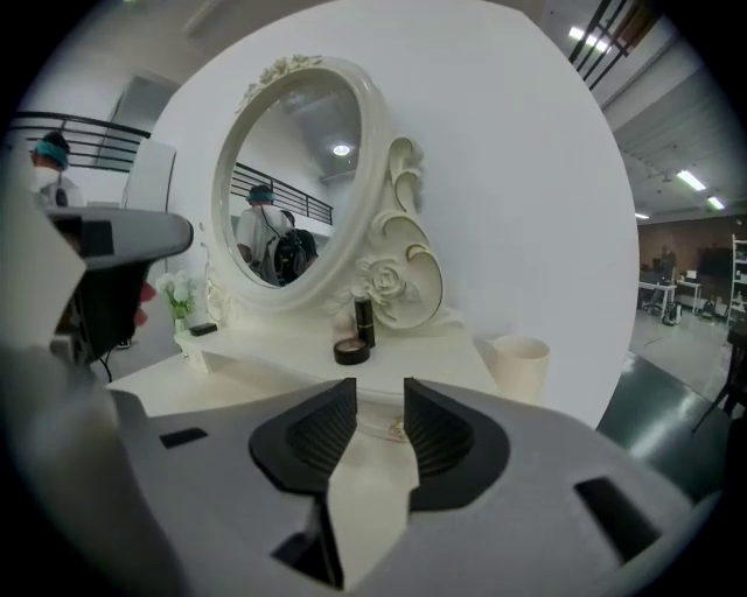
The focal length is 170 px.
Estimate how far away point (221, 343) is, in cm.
30.0
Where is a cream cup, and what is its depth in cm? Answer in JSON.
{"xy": [519, 362], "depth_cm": 16.3}
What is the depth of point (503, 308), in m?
0.275
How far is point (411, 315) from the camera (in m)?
0.271
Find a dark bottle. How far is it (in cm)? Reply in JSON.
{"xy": [364, 322], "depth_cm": 24.7}
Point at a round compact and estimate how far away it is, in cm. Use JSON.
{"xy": [350, 350], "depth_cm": 21.3}
